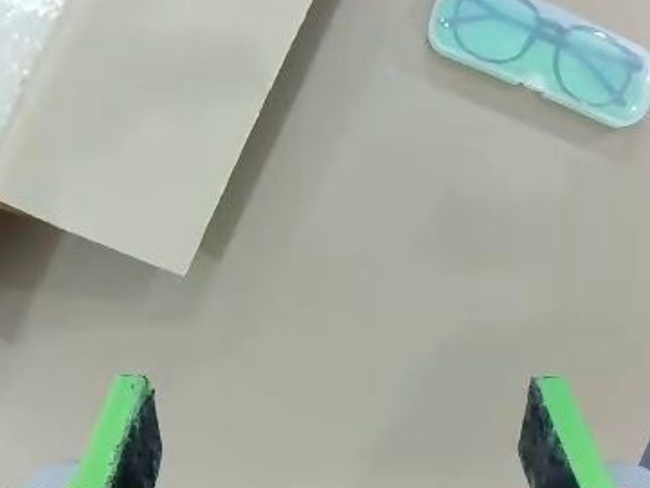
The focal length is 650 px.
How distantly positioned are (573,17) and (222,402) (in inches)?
13.43

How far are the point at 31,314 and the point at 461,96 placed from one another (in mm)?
325

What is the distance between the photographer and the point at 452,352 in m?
0.409

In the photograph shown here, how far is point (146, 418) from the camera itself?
12.9 cm

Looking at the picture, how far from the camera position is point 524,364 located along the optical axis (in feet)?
1.342

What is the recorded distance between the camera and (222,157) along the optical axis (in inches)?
14.67

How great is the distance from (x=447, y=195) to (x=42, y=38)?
0.300 metres

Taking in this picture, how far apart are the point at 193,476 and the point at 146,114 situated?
0.759ft

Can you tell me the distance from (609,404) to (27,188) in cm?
39.0

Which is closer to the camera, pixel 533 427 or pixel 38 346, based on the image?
pixel 533 427

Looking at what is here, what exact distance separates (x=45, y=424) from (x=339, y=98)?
296 millimetres

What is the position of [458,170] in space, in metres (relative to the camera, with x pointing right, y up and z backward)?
(0.087, 0.048, -0.416)

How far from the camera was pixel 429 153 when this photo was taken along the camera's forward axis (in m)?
0.417

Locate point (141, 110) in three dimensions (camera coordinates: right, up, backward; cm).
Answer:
(-10.3, 7.4, -34.8)

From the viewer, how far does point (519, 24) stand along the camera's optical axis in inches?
15.57

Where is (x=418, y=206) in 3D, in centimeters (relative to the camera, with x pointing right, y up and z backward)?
(6.0, 2.4, -41.5)

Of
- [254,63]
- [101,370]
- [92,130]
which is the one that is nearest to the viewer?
[92,130]

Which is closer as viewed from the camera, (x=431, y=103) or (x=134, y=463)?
(x=134, y=463)

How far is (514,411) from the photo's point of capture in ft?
1.336

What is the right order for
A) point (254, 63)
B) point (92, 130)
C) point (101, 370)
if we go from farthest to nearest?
point (101, 370)
point (254, 63)
point (92, 130)

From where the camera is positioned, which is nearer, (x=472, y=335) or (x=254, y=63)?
(x=254, y=63)

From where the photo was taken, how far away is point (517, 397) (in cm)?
40.8

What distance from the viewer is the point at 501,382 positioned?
16.08 inches
